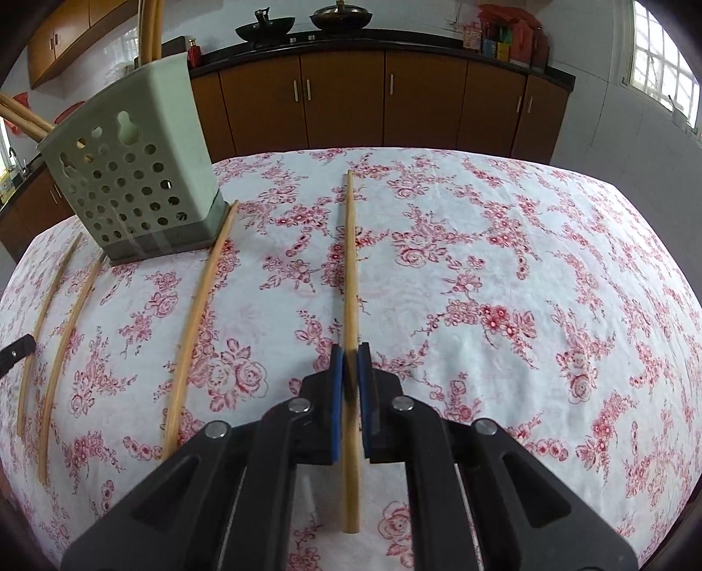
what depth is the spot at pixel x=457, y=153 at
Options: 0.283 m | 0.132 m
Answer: 0.283 m
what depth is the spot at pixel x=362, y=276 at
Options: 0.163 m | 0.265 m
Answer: 0.163 m
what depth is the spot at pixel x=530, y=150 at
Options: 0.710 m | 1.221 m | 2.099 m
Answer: 1.221 m
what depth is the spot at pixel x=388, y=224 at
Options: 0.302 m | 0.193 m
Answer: 0.193 m
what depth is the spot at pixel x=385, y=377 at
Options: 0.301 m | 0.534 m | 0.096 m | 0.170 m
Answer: 0.096 m
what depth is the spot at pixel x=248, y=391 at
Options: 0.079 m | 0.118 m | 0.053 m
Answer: 0.118 m
